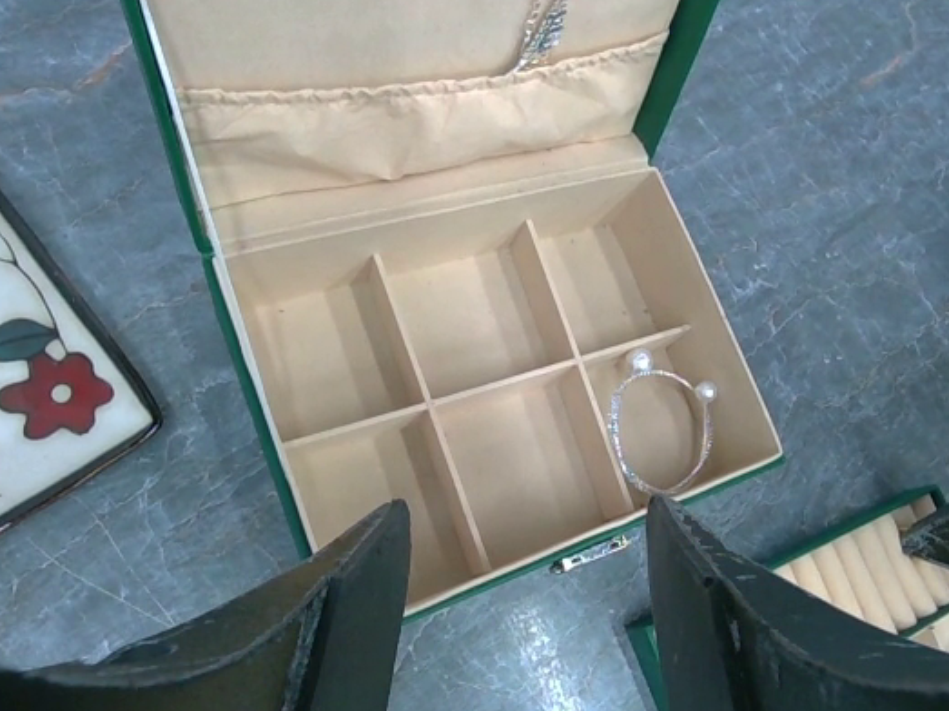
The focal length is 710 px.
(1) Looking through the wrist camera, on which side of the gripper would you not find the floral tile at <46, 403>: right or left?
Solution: right
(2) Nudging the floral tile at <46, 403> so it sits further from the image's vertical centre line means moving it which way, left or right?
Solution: left
